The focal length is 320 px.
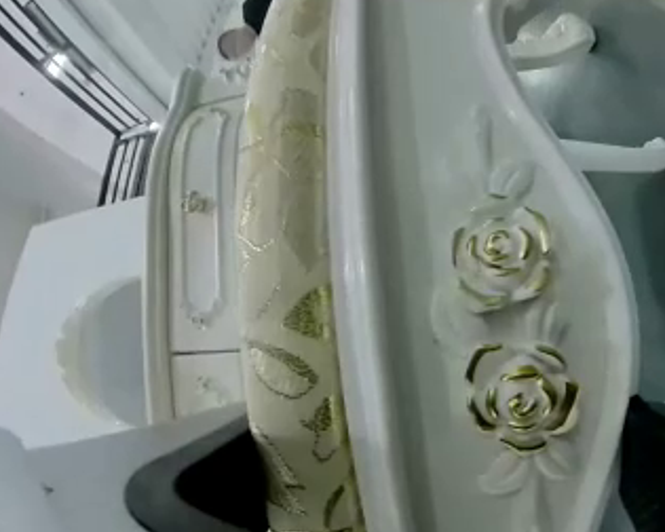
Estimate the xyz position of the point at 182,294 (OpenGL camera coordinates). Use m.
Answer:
(-0.212, -0.040, -0.468)

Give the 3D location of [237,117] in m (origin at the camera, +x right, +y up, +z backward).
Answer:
(-0.154, 0.220, -0.481)

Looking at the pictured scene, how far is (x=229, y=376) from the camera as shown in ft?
1.405

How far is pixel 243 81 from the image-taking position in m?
0.522

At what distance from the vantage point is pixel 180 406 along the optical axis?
43.6 centimetres

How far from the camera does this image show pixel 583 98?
15.54 inches

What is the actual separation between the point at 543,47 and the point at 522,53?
4.1 cm

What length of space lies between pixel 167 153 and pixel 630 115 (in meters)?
0.717

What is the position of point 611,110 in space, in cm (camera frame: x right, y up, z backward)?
(42.1, 25.4, -33.8)

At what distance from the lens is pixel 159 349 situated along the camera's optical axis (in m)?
0.465

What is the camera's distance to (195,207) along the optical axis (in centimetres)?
47.3

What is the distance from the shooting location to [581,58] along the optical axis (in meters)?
0.381

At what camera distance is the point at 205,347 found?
1.472ft

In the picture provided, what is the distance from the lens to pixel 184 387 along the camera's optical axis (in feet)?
1.451
